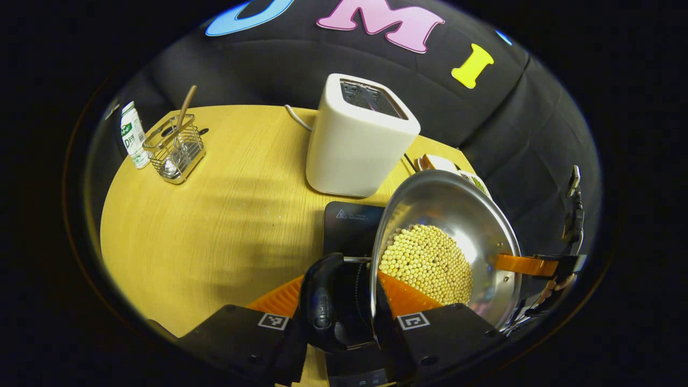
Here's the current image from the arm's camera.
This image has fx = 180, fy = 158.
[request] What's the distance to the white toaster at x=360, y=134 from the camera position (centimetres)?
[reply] 18 cm
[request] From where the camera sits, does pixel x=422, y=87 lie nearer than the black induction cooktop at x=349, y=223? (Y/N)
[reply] N
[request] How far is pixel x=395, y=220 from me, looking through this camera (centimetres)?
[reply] 19 cm
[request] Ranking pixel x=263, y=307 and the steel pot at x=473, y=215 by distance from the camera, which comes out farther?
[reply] the steel pot at x=473, y=215
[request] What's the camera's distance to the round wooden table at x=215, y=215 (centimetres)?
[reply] 21 cm
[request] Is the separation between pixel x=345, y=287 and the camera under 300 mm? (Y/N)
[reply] Y
